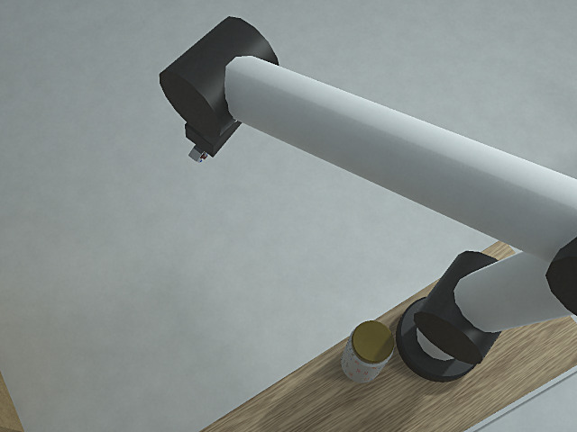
Along the viewing direction, how far away is the jar at (367, 351)? (in m) Reply in plain English.
It's roughly 0.82 m from the lens.
The spot at (179, 160) closer than 3.1 m to the lens?
yep
Depth comparison between the spot at (204, 348) and the spot at (389, 370): which is farther? Reply in plain English.
The spot at (204, 348) is more distant.
Is it the case that the spot at (239, 131) lies farther from the camera than the spot at (465, 364)?
yep
Please tell me the depth of the spot at (150, 271) as seen from the camera. (in m) Reply in plain English.
Looks like 1.86 m.
